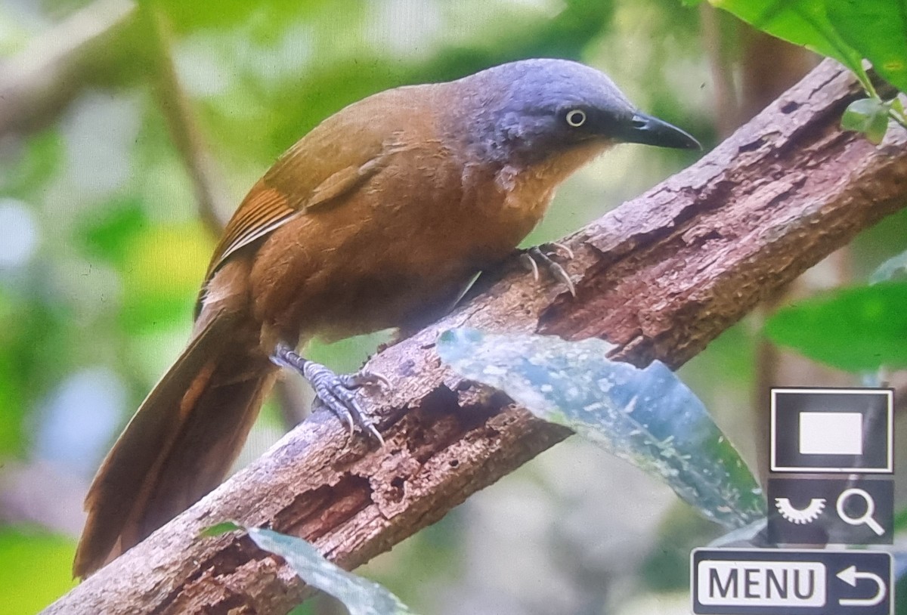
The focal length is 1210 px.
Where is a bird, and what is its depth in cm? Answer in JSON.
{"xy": [354, 262], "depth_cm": 34.7}
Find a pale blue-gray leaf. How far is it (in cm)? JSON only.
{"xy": [617, 412], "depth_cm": 33.3}
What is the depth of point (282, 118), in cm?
36.3
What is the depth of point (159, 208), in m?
0.364
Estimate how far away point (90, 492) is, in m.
0.362
